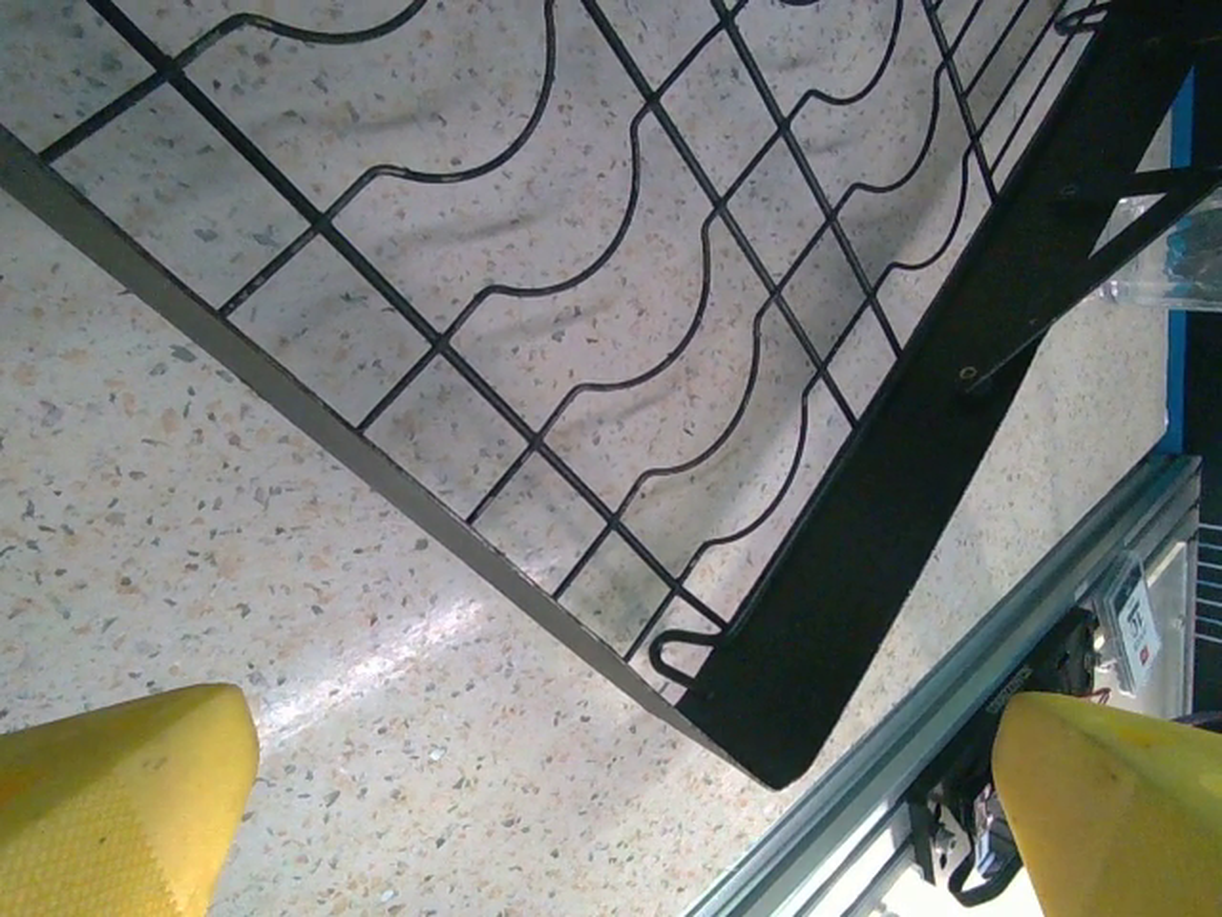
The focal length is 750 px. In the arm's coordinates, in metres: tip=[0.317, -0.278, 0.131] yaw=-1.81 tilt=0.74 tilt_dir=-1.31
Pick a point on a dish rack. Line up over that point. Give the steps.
Dish rack: at (669, 300)
Spot straight below the gripper: (327, 543)
Error right in the image ~ 0.111 m
Error up in the image ~ 0.063 m
Image right, in the arm's axes = (cos(yaw), sin(yaw)) = (cos(-1.81), sin(-1.81)) = (-0.237, -0.972)
Image up, in the arm's axes = (-sin(yaw), cos(yaw)) = (0.972, -0.237)
Move = error right * image right + error up * image up = 0.111 * (-0.237, -0.972) + 0.063 * (0.972, -0.237) = (0.035, -0.123) m
Goal = tip + move = (0.317, -0.278) + (0.035, -0.123) = (0.352, -0.401) m
Length of the move = sqrt(0.035**2 + (-0.123)**2) = 0.128 m
Lined up before moving (within 0.02 m)? 0.128 >= 0.02, so no
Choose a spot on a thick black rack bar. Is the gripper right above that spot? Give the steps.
Thick black rack bar: at (766, 667)
Spot straight below the gripper: (327, 543)
Error right in the image ~ 0.116 m
Error up in the image ~ -0.050 m
Image right, in the arm's axes = (cos(yaw), sin(yaw)) = (cos(-1.81), sin(-1.81)) = (-0.237, -0.972)
Image up, in the arm's axes = (-sin(yaw), cos(yaw)) = (0.972, -0.237)
Move = error right * image right + error up * image up = 0.116 * (-0.237, -0.972) + (-0.050) * (0.972, -0.237) = (-0.076, -0.101) m
Goal = tip + move = (0.317, -0.278) + (-0.076, -0.101) = (0.241, -0.379) m
Length of the move = sqrt((-0.076)**2 + (-0.101)**2) = 0.126 m
Lined up (within 0.02 m)? 0.126 >= 0.02, so no
